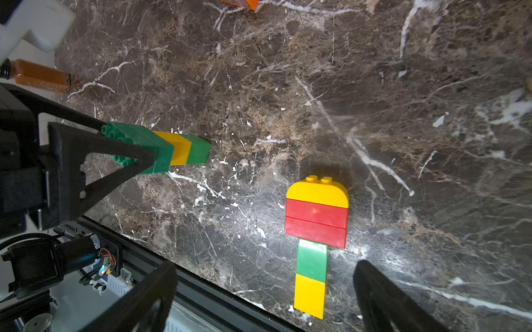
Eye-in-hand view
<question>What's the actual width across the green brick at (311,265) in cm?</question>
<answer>3.1</answer>
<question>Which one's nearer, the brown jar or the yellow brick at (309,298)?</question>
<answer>yellow brick</answer>
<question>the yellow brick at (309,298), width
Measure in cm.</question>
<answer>3.2</answer>
